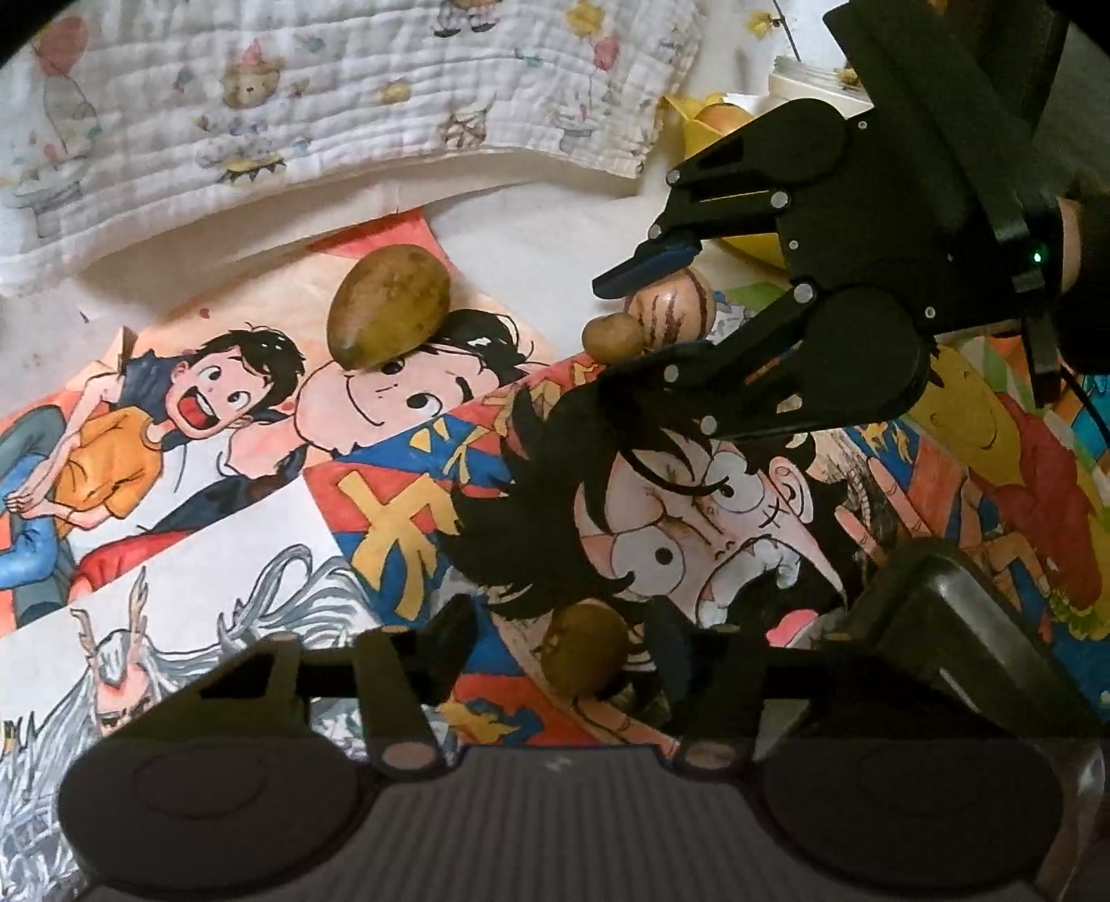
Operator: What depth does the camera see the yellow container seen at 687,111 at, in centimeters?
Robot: It's roughly 29.1 centimeters from the lens.
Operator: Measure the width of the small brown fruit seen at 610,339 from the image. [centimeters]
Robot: I'd put it at 3.0 centimeters.
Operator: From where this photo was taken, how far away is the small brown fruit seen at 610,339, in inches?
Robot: It's about 9.5 inches away.
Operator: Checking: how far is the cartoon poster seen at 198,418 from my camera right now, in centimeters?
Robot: Close to 20.3 centimeters.
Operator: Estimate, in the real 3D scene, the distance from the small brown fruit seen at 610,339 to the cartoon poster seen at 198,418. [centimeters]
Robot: That's roughly 20.6 centimeters.
